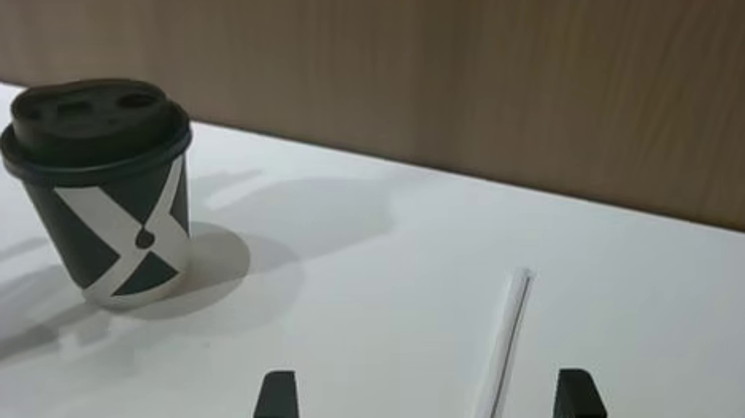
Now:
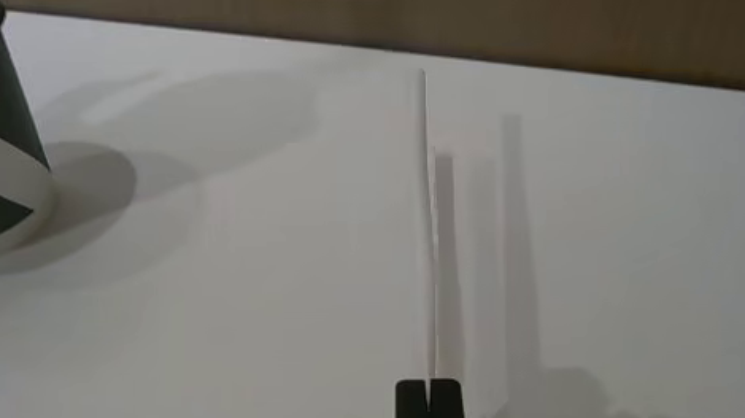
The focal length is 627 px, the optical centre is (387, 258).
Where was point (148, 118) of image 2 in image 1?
[257, 209]
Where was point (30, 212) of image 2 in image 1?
[176, 273]
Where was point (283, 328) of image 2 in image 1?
[367, 379]
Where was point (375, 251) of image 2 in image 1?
[436, 328]
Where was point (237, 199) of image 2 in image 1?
[329, 278]
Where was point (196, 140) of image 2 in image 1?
[295, 230]
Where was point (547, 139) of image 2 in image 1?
[568, 253]
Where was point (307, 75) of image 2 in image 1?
[381, 186]
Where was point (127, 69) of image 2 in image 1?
[238, 167]
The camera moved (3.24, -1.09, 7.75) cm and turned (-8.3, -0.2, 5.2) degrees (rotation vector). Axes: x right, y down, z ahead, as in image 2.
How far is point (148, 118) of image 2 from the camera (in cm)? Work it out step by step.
Same point in image 1: (257, 209)
Lens distortion: small
Without the rotation = (257, 209) rotated by (8.3, 0.2, -5.2) degrees = (248, 128)
Disparity in x = 248 - 148 = 100 px
Pixels from centre = 248 - 387 = -139 px
Depth = (focal length × move right - pixels from centre × move ahead) / disparity = (627 × 3.24 - (-139) × 7.75) / 100 = (2031.48 - (-1077.25)) / 100 = 3108.73 / 100 = 31.1 cm
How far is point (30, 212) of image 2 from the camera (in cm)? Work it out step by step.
Same point in image 1: (176, 273)
Lens distortion: small
Without the rotation = (176, 273) rotated by (8.3, 0.2, -5.2) degrees = (176, 201)
Disparity in x = 176 - 30 = 146 px
Pixels from centre = 176 - 387 = -211 px
Depth = (focal length × move right - pixels from centre × move ahead) / disparity = (627 × 3.24 - (-211) × 7.75) / 146 = (2031.48 - (-1635.25)) / 146 = 3666.73 / 146 = 25.1 cm
